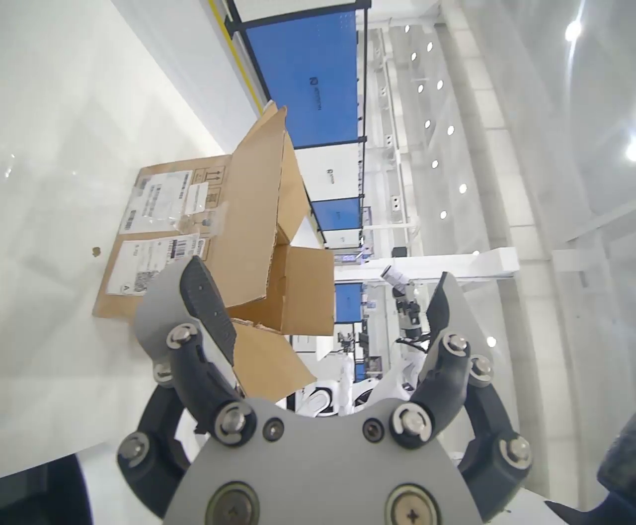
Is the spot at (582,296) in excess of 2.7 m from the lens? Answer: Yes
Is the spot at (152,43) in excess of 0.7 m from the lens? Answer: Yes
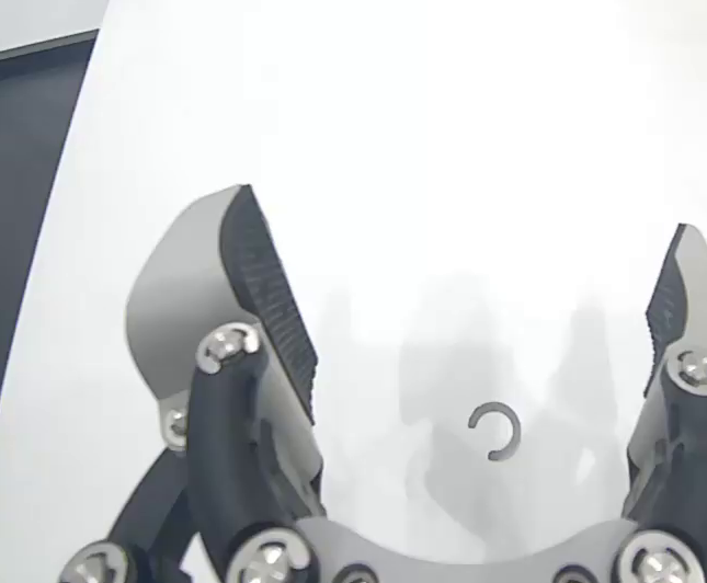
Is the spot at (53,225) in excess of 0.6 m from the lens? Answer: No
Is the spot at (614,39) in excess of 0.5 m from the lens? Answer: No
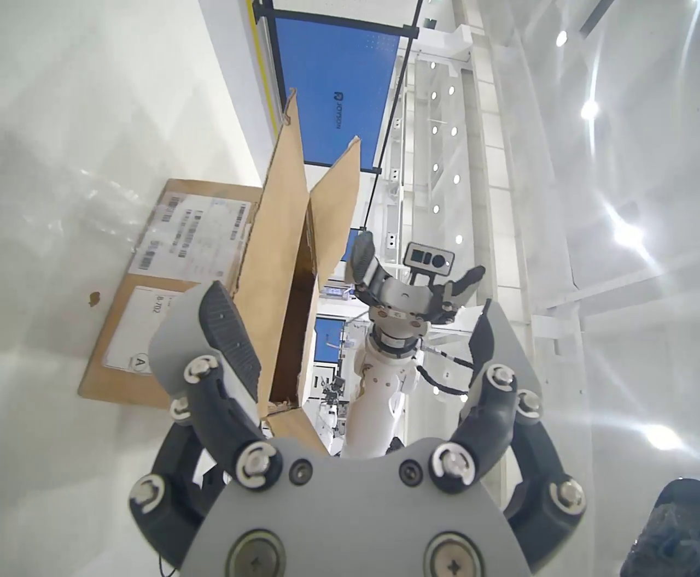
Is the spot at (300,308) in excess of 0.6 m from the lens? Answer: No
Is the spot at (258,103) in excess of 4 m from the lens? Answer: No
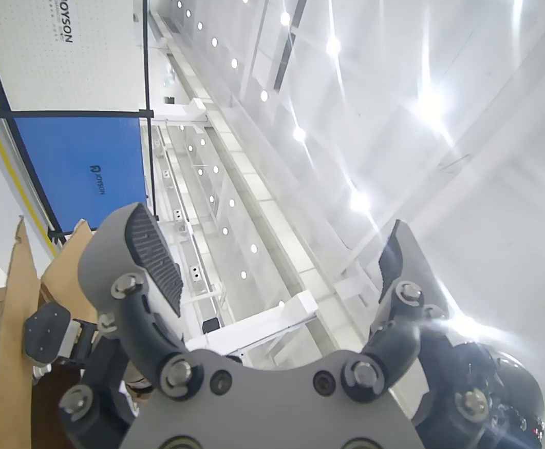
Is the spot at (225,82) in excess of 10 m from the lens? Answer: No
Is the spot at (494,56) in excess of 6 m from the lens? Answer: No
